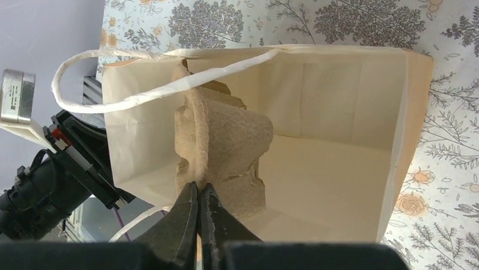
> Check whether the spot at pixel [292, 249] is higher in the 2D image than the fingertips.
no
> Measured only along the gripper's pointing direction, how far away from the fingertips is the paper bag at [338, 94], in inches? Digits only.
8.3
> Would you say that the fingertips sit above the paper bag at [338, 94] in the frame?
no
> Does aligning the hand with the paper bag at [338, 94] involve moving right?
yes
